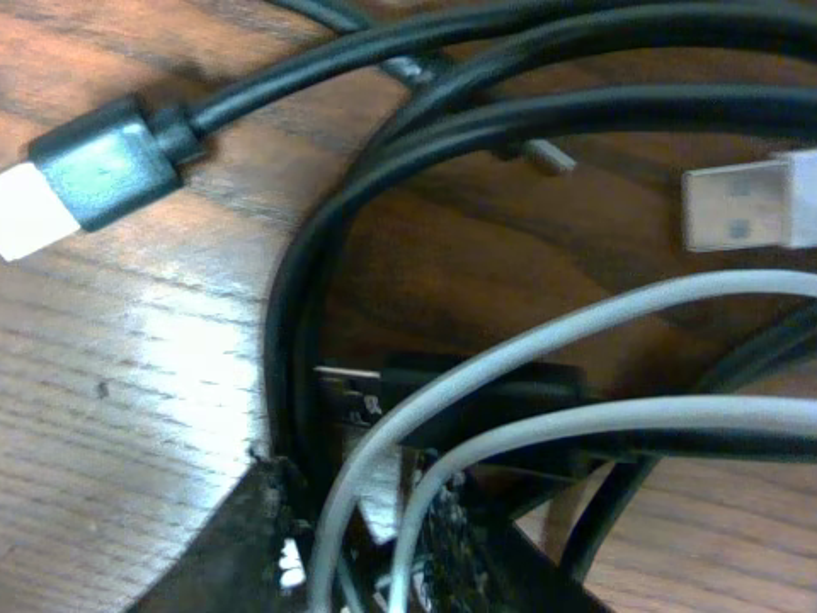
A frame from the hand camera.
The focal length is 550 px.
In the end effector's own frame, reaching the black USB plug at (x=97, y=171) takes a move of 3.7 cm to the left, 5.4 cm up and 1.5 cm forward.
